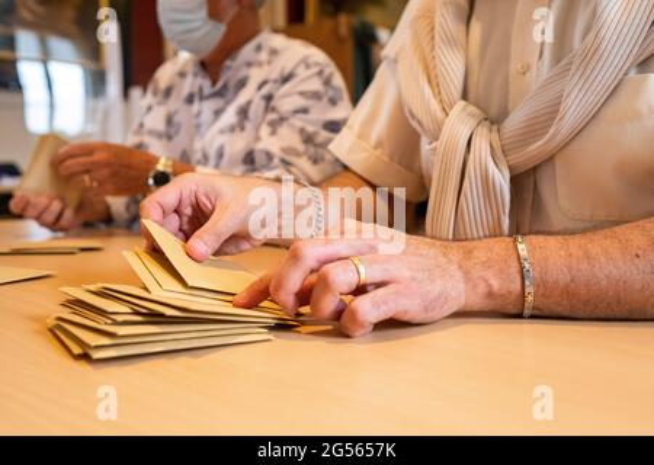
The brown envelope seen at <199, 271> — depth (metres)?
roughly 0.712m
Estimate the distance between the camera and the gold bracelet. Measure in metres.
roughly 0.703m
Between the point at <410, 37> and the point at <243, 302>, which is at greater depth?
the point at <410, 37>
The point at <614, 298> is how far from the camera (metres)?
roughly 0.700m
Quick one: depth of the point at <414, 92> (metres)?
roughly 0.949m
